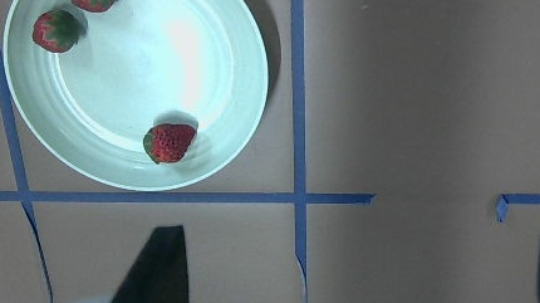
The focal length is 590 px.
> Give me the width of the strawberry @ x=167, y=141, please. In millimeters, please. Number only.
35
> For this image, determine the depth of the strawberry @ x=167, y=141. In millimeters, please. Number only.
448
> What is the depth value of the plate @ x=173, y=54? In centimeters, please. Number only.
44.8
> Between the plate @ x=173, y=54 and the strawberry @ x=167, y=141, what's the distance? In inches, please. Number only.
2.6
